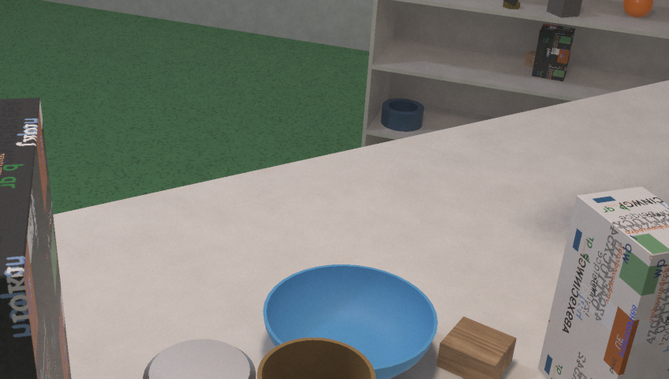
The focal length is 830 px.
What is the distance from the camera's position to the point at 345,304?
31.04 inches

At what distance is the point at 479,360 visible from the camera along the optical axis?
2.320 ft

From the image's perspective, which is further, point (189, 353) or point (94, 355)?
point (94, 355)

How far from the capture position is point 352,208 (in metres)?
0.98

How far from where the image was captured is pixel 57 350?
0.52 m

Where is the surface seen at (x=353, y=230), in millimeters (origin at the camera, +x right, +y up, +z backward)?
(21, -47, -935)

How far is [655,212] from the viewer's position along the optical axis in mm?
641

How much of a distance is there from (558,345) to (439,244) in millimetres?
238

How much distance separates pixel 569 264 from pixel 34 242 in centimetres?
43.4

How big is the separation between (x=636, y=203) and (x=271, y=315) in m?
0.32

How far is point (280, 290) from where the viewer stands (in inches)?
29.80

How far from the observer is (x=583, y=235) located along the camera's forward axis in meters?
0.66

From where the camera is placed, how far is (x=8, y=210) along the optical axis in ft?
1.31

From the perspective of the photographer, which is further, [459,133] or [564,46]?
[564,46]

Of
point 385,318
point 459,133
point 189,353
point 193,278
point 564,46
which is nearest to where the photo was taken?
point 189,353

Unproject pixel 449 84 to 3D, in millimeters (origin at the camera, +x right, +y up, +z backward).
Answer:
(313, 287, -2261)

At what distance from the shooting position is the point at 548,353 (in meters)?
0.72

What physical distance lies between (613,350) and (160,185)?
2.07 metres

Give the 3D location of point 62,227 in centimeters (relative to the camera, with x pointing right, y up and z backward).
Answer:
(-29.5, -4.2, -90.2)

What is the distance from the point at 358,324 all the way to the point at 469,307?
118 millimetres

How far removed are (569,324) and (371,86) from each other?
1453 millimetres

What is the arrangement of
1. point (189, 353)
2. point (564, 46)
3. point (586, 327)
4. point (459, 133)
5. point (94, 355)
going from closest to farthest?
point (189, 353) → point (586, 327) → point (94, 355) → point (459, 133) → point (564, 46)

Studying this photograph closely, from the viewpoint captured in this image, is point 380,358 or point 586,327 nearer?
point 586,327
